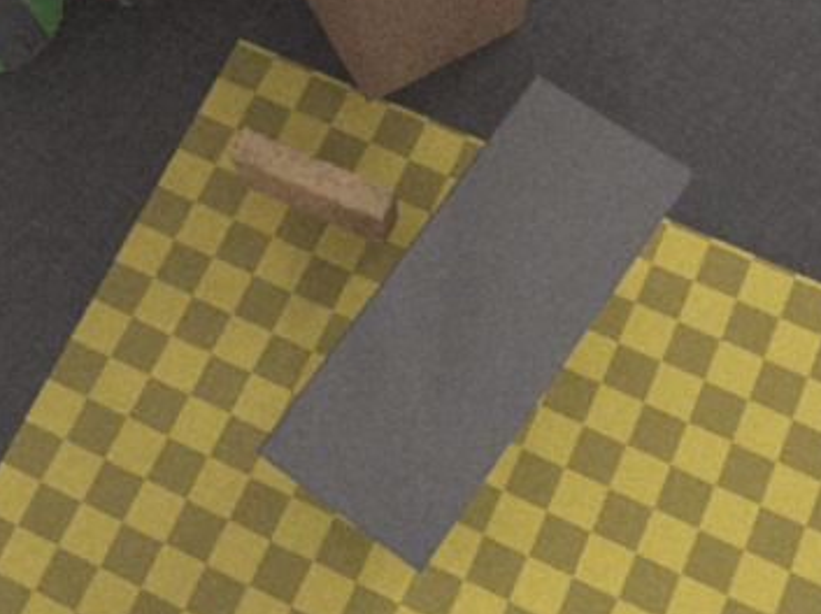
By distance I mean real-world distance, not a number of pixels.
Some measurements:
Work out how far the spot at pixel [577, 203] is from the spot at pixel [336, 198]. 0.09 m
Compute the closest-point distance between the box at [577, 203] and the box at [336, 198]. 0.02 m
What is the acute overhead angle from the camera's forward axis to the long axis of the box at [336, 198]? 64 degrees
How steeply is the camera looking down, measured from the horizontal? 75 degrees
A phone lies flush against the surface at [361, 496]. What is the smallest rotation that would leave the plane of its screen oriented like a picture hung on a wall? 90 degrees
